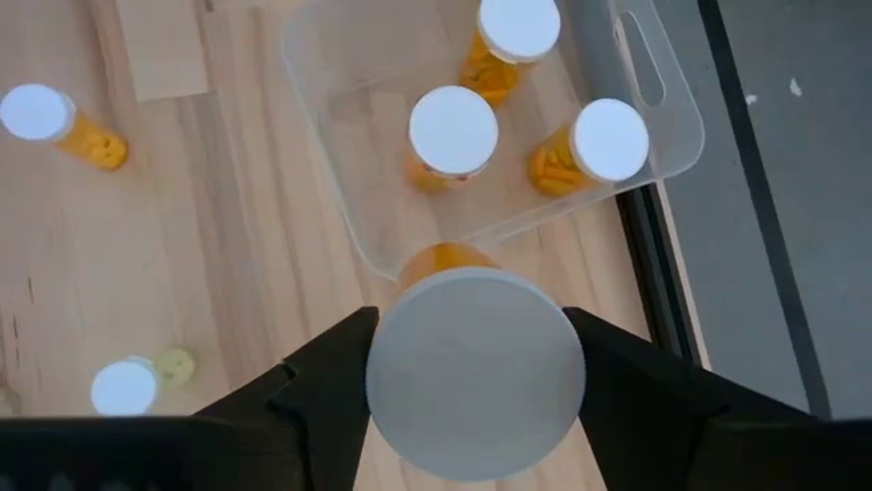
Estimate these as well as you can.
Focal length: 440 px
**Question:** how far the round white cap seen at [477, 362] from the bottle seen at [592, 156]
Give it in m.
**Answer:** Looks like 0.180 metres.

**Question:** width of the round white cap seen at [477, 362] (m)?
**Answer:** Approximately 0.042 metres.

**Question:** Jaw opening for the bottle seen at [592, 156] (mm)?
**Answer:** Something like 40 millimetres.

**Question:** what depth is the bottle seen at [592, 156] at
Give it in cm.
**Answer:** 23.3 centimetres from the camera.

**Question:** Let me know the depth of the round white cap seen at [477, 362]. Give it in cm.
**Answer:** The depth is 8.5 centimetres.

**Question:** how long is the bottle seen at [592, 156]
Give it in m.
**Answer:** Estimated 0.076 metres.

